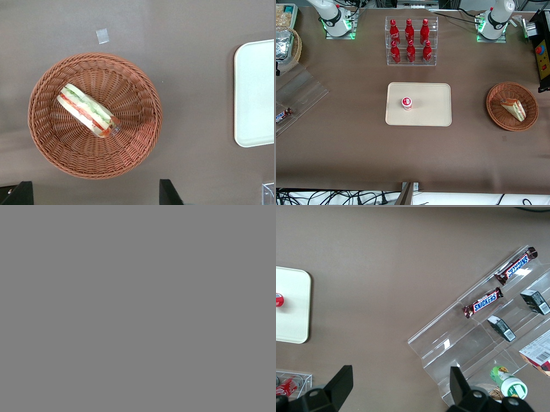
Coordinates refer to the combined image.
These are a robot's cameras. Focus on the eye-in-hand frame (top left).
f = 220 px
tool tip to the basket at (45, 135) along axis - 319 mm
the basket at (45, 135) sideways correction - 134 mm to the left
the sandwich at (87, 111) left-right relation to gripper - Left
the sandwich at (87, 111) axial distance ahead of gripper - 256 mm
